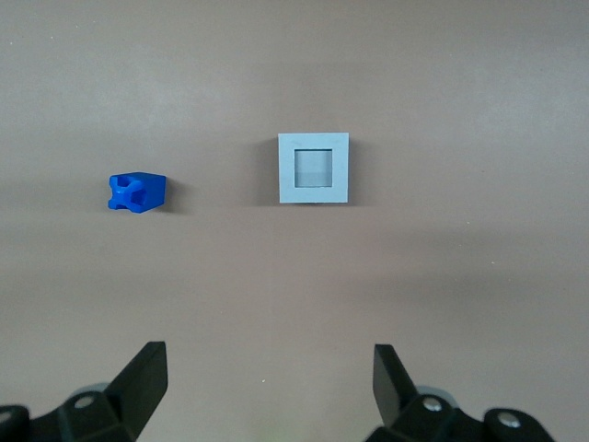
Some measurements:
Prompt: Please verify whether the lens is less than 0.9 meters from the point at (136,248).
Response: Yes.

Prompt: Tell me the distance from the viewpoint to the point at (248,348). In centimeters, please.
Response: 59.4 centimeters.

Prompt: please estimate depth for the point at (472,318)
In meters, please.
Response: 0.580 meters.

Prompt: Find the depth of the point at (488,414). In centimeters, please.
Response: 9.7 centimeters.

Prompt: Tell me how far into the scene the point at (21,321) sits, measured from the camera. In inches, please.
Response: 23.1 inches.

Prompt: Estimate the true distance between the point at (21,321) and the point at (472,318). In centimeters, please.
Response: 75.0 centimeters.

